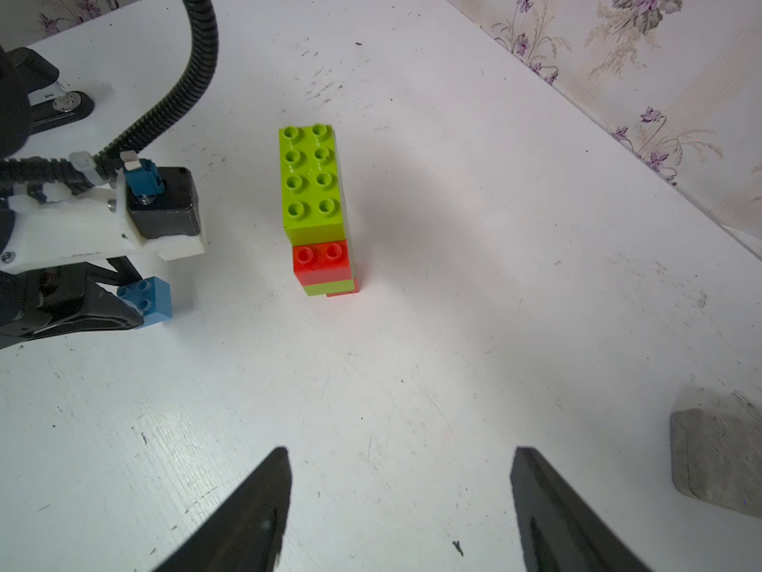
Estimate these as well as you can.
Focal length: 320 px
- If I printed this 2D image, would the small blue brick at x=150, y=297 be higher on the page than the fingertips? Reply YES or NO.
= YES
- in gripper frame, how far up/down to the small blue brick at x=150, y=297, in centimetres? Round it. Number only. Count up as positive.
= -5
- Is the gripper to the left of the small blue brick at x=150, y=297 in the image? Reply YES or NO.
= NO
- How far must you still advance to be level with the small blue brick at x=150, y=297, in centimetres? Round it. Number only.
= 18
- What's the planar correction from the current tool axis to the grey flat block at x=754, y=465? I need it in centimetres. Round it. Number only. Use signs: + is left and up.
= [-29, -15]
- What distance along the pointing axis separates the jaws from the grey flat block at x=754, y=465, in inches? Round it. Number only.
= 4
